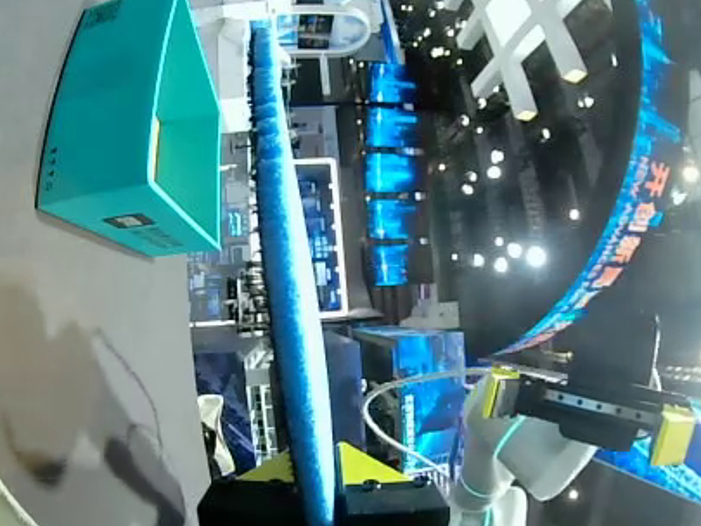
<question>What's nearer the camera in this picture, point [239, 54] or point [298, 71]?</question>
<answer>Point [239, 54].</answer>
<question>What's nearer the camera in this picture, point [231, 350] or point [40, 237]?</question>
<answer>Point [40, 237].</answer>
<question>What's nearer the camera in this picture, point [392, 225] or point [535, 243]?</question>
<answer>Point [535, 243].</answer>
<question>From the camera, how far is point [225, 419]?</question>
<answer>2.07 m.</answer>
